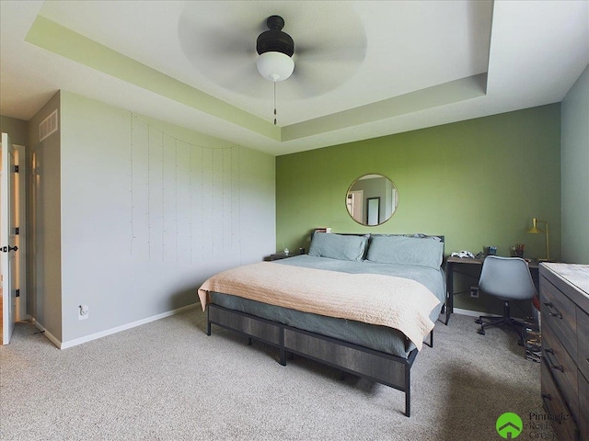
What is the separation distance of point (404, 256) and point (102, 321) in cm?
349

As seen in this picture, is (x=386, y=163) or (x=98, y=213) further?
(x=386, y=163)

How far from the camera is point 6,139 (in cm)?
267

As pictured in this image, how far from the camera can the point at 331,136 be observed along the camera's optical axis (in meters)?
4.02

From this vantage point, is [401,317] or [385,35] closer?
[401,317]

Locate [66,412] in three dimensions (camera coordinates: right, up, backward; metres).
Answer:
(-1.46, -1.23, -1.74)

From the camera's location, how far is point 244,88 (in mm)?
2469

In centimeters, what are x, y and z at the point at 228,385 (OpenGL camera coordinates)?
(-49, -123, -202)

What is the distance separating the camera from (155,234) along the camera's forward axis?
3.33 metres

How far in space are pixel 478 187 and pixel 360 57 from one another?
2425 millimetres

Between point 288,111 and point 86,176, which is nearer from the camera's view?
point 86,176

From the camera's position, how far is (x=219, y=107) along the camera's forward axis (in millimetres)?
3318

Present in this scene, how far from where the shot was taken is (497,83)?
2.49m

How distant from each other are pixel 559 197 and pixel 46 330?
5.72m

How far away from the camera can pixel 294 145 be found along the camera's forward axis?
454cm

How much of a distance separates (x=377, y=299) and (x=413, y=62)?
220cm

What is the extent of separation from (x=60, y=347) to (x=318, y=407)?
2.50 metres

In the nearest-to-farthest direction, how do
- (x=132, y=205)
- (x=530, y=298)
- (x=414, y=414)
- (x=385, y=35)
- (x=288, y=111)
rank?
(x=414, y=414)
(x=385, y=35)
(x=530, y=298)
(x=132, y=205)
(x=288, y=111)

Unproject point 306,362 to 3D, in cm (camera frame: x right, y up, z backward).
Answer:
(11, -123, -234)

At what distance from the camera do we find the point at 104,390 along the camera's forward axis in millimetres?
1959

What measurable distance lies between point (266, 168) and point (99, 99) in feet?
8.93

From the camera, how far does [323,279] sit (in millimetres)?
2473

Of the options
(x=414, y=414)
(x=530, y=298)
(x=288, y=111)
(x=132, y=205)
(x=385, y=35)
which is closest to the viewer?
(x=414, y=414)
